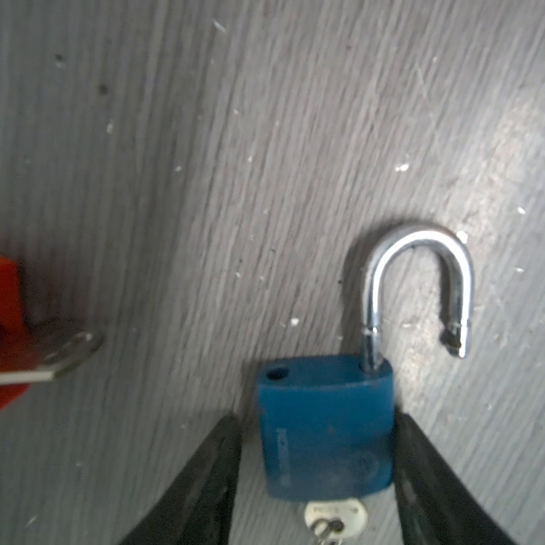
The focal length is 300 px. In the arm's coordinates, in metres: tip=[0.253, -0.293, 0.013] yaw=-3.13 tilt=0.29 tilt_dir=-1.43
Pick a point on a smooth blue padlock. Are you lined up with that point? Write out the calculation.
Smooth blue padlock: pixel (325, 434)
Spot straight below the gripper: (311, 436)
Gap right in the picture ≈ 0.005 m
Gap up in the picture ≈ 0.008 m
Picture right, in the arm's axes = (cos(yaw), sin(yaw)) = (cos(-3.13), sin(-3.13)) = (-1.000, -0.012)
Picture up, in the arm's axes = (-sin(yaw), cos(yaw)) = (0.012, -1.000)
Move = gap right × picture right + gap up × picture up = 0.005 × (-1.000, -0.012) + 0.008 × (0.012, -1.000) = (-0.005, -0.008) m
Goal = tip + move = (0.253, -0.293) + (-0.005, -0.008) = (0.248, -0.301) m
Length of the move = √((-0.005)² + (-0.008)²) = 0.009 m
Lined up (within 0.02 m)? 0.009 < 0.02, so yes
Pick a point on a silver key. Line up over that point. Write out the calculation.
Silver key: pixel (332, 516)
Spot straight below the gripper: (311, 436)
Gap right in the picture ≈ 0.007 m
Gap up in the picture ≈ -0.030 m
Picture right, in the arm's axes = (cos(yaw), sin(yaw)) = (cos(-3.13), sin(-3.13)) = (-1.000, -0.012)
Picture up, in the arm's axes = (-sin(yaw), cos(yaw)) = (0.012, -1.000)
Move = gap right × picture right + gap up × picture up = 0.007 × (-1.000, -0.012) + (-0.030) × (0.012, -1.000) = (-0.007, 0.030) m
Goal = tip + move = (0.253, -0.293) + (-0.007, 0.030) = (0.246, -0.263) m
Length of the move = √((-0.007)² + 0.030²) = 0.031 m
Lined up already (within 0.02 m)? 0.031 ≥ 0.02, so no
